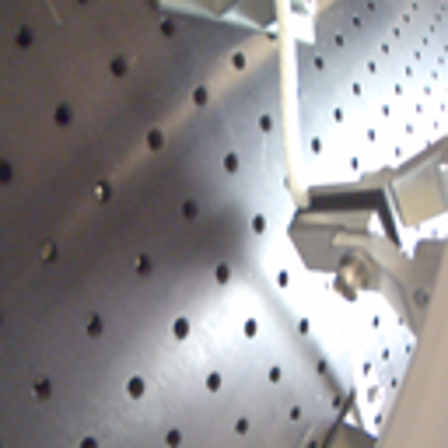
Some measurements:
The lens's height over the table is 125 mm.
